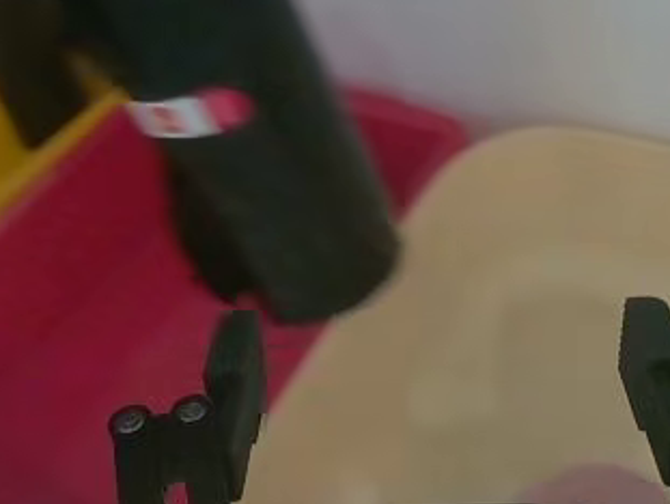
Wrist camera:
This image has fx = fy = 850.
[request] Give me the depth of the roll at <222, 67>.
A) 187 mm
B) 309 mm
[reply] A
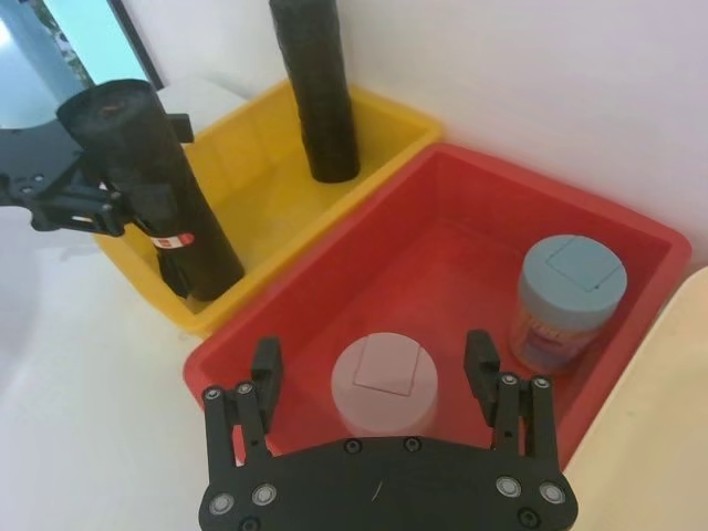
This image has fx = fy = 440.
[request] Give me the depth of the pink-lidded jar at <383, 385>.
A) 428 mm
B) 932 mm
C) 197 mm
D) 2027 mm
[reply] C
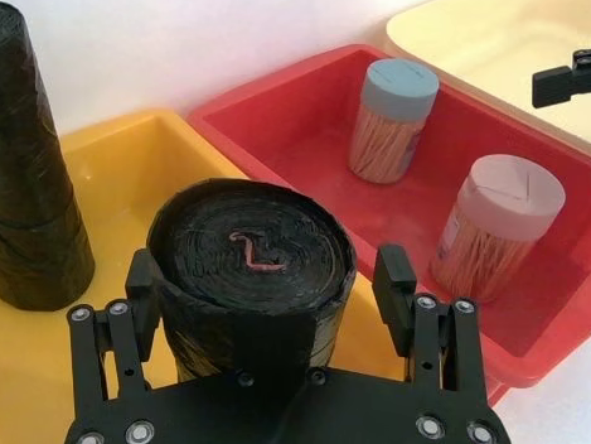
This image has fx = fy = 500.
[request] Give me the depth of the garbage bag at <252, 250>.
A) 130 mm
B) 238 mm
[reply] A
